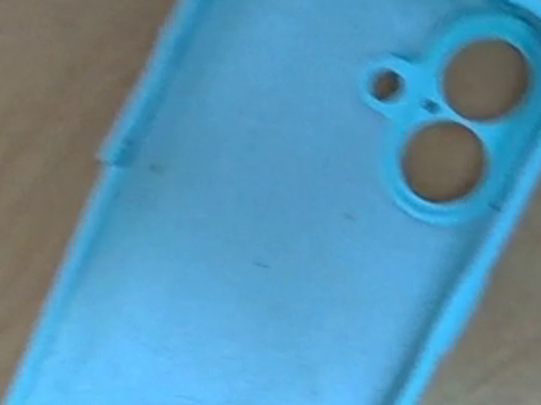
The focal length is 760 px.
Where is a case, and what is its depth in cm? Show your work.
Position in the image: (311, 227)
Opposite edges: (92, 192), (435, 368)
Apparent size = sqrt((435 - 92)^2 + (368 - 192)^2) = 386 px
Actual size: about 8.2 cm
Distance = focal length * actual size / apparent size = 760 * 8.2 / 386 = 16.1 cm
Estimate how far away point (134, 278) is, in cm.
17.1
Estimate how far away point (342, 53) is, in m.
0.155
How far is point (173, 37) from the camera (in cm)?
16.5
